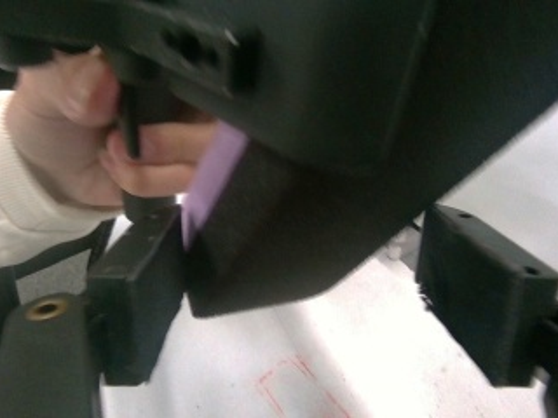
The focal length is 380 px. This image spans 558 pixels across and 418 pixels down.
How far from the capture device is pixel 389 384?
0.178 metres

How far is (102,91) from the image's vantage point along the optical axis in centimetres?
7.0

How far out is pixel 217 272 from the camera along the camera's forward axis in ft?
0.229

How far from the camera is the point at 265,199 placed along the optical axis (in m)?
0.054

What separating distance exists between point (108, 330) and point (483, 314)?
0.090 metres

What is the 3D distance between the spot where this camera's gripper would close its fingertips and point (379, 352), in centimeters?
11.2

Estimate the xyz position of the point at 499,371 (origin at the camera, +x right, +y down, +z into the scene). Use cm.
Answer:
(5.3, 3.9, 9.2)

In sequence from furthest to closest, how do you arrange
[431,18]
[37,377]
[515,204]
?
1. [515,204]
2. [37,377]
3. [431,18]

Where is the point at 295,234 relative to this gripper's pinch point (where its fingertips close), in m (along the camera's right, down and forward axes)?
(-0.003, -0.002, -0.052)

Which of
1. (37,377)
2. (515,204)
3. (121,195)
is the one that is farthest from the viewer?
(515,204)

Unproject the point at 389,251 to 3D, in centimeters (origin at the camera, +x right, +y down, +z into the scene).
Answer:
(6.9, 2.7, 24.0)

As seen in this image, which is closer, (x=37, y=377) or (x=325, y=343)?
(x=37, y=377)

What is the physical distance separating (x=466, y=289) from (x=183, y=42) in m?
0.095

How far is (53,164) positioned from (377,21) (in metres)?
0.162

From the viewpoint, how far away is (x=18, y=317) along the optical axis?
7.6cm

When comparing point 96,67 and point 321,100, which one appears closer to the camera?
point 321,100

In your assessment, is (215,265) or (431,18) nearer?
(431,18)

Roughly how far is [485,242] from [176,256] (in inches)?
3.20

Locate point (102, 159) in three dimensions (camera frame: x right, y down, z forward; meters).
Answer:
(-0.067, -0.019, 0.142)

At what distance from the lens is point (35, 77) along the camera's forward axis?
9.1 cm

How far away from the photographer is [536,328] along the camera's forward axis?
8.7cm

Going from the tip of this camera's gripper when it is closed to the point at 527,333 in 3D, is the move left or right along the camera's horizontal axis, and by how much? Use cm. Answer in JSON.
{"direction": "right", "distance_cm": 5.1}

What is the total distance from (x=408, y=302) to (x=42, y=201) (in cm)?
19.7

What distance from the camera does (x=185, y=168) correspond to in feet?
0.436

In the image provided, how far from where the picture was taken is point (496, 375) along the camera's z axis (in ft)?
0.304

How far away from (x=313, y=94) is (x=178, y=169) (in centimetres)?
10.2

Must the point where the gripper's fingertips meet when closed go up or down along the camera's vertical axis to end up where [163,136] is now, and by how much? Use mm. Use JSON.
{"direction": "up", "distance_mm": 28}
